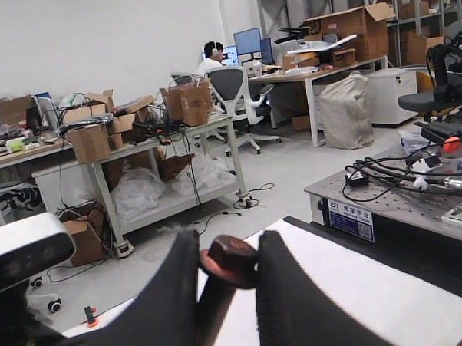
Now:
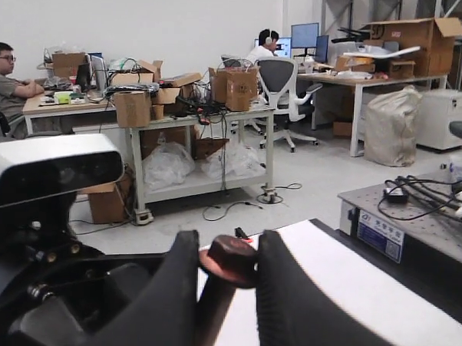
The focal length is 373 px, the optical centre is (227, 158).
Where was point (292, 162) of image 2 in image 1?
[260, 163]
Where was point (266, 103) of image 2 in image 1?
[223, 112]
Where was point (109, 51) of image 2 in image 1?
[56, 88]
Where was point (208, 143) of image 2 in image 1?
[174, 162]
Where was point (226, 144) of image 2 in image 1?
[193, 159]
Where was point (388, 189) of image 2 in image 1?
[349, 175]
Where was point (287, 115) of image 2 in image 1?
[246, 119]
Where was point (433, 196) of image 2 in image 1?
[390, 172]
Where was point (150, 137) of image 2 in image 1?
[115, 167]
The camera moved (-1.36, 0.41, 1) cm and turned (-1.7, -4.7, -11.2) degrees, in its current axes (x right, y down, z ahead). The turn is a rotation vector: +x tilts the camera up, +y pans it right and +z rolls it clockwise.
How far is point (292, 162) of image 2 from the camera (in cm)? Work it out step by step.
Same point in image 1: (260, 163)
Lens distortion: small
With the camera's turn undone = (260, 163) rotated by (1.7, 4.7, 11.2) degrees = (290, 161)
Disparity in x = 290 − 292 = -2 px, too small to triangulate
Estimated depth ≈ 360.2 cm
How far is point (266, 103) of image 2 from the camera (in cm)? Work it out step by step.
Same point in image 1: (223, 112)
Lens distortion: small
With the camera's turn undone = (223, 112) rotated by (1.7, 4.7, 11.2) degrees = (264, 104)
Disparity in x = 264 − 266 = -2 px, too small to triangulate
Estimated depth ≈ 277.6 cm
